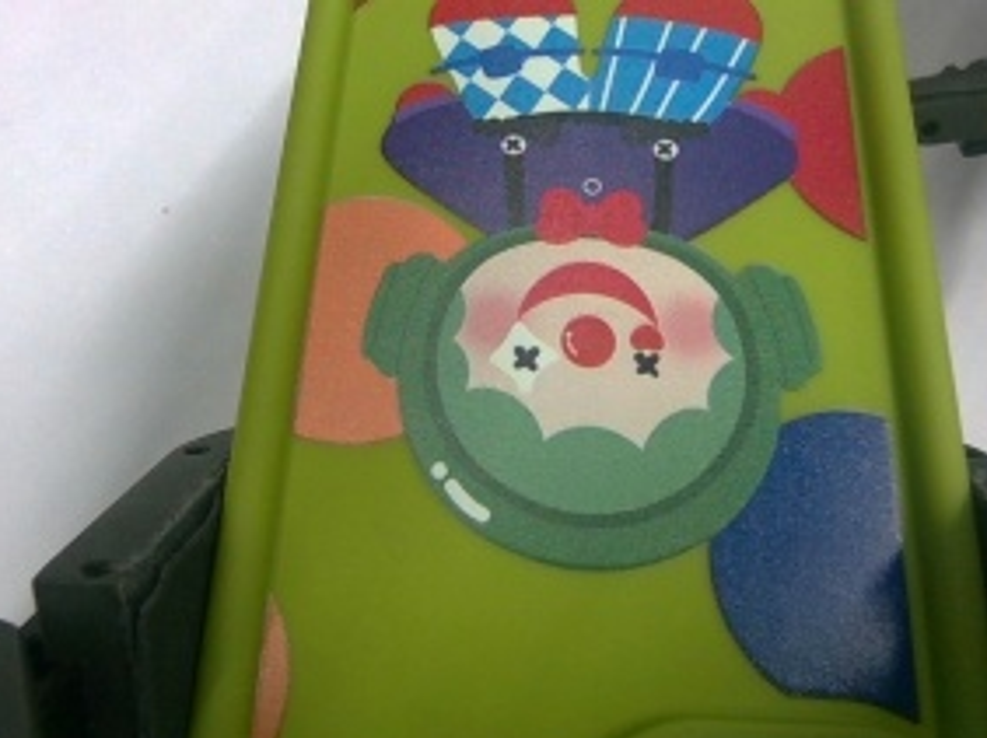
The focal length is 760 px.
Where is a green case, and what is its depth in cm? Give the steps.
Location: (600, 599)
Edge pixels: (239, 419), (957, 419)
Span in pixels = 957 - 239 = 718 px
Actual span ≈ 6.6 cm
Distance from the camera = focal length × actual span / span in pixels = 760 × 6.6 / 718 = 7.0 cm
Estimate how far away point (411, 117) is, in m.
0.082
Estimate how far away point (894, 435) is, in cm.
7.0
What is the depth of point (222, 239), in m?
0.166
